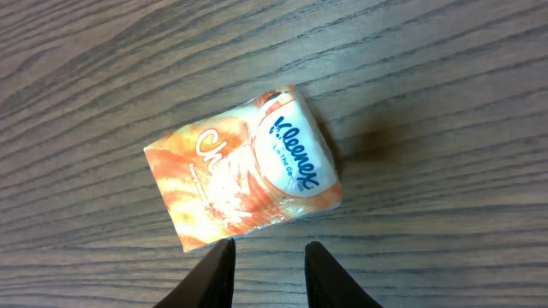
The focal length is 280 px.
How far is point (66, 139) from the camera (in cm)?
16.7
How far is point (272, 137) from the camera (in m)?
0.106
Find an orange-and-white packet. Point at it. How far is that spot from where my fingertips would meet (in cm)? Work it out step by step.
Where the fingertips would meet: pixel (270, 254), depth ≈ 9.5 cm
Orange-and-white packet: pixel (244, 174), depth ≈ 10.9 cm
Ahead = object depth − fingertip depth = 10.9 − 9.5 = 1.4 cm
Right of the fingertips ≈ -1.0 cm
Down from the fingertips ≈ -2.6 cm
Total distance = √(ahead² + right² + down²) = √(1.4² + (-1.0)² + (-2.6)²) = 3.1 cm
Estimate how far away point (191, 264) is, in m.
0.160
